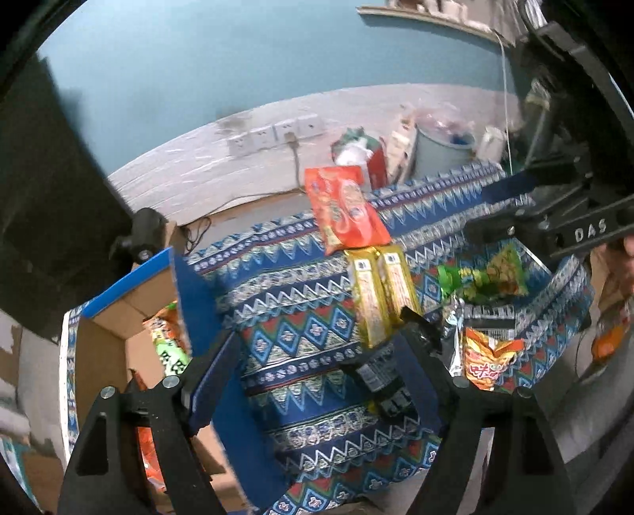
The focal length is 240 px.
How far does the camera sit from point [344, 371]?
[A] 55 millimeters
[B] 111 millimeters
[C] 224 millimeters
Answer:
C
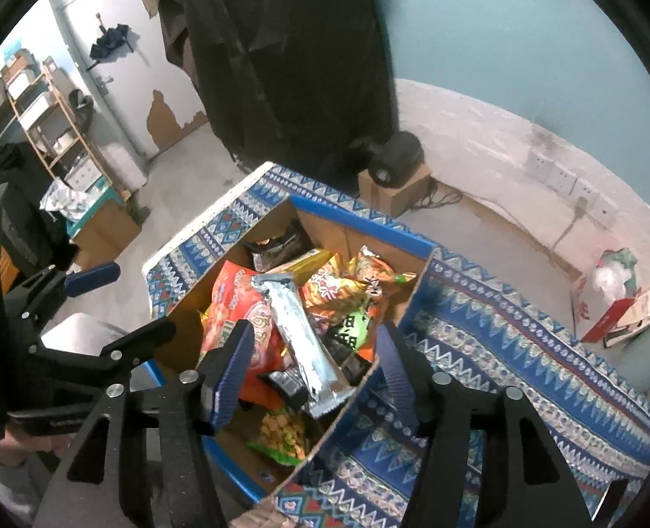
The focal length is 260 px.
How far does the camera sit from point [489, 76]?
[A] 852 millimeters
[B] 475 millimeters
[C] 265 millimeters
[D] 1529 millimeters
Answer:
B
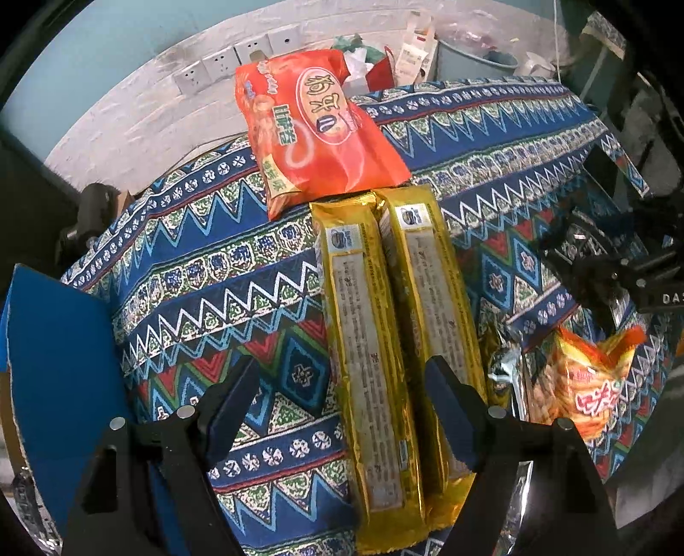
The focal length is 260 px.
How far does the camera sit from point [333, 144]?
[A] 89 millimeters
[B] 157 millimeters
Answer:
B
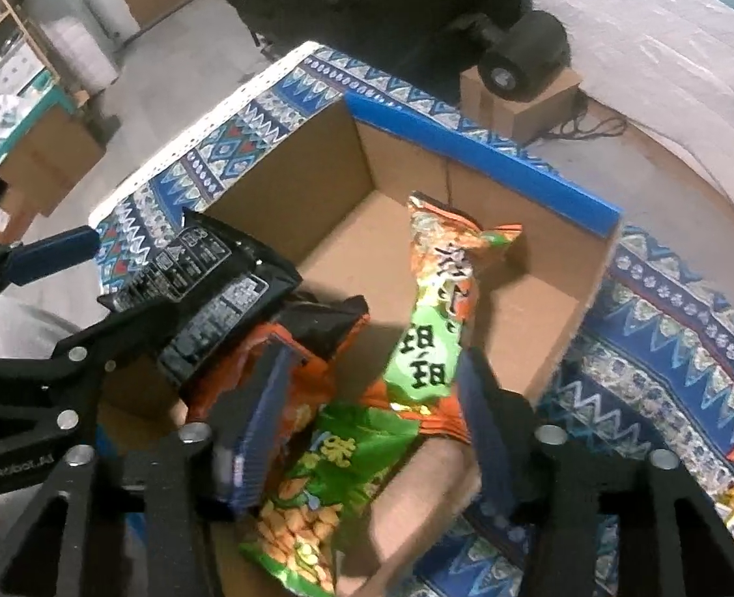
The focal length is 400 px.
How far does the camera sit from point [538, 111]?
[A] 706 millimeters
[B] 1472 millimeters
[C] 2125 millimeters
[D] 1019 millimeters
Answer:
A
